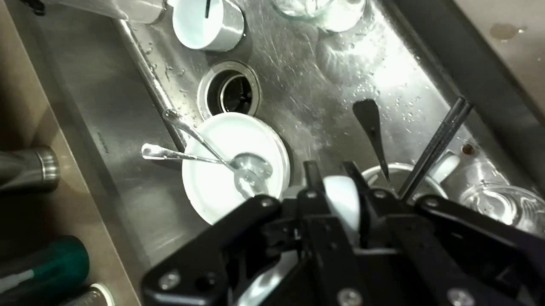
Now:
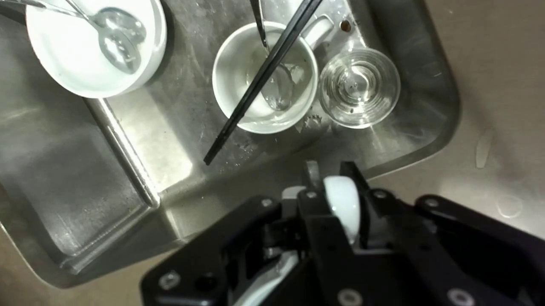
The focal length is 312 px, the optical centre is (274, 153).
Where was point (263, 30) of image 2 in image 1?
[387, 171]
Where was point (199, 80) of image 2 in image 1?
hidden
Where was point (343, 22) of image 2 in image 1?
[464, 146]
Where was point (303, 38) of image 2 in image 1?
[430, 177]
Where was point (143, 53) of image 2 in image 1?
[270, 186]
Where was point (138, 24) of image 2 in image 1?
[265, 163]
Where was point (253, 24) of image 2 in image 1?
[377, 167]
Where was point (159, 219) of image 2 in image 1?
out of view
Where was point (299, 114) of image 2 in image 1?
hidden
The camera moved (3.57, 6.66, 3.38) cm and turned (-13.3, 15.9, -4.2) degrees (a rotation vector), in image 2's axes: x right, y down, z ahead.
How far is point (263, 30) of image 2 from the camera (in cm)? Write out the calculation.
Same point in image 1: (387, 171)
Lens distortion: small
Corrected for the turn = (387, 171) rotated by (13.3, -15.9, 4.2) degrees = (297, 103)
Shift in y = 103 − 30 = 73 px
Pixels from centre = 103 − 153 = -50 px
Depth = (focal length × move down − pixels from centre × move ahead) / shift = (312 × 6.66 − (-50) × 3.38) / 73 = (2077.92 − (-169)) / 73 = 2246.92 / 73 = 30.8 cm
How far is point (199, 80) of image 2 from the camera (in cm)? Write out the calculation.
Same point in image 1: hidden, so can't triangulate
Depth ≈ 41.8 cm
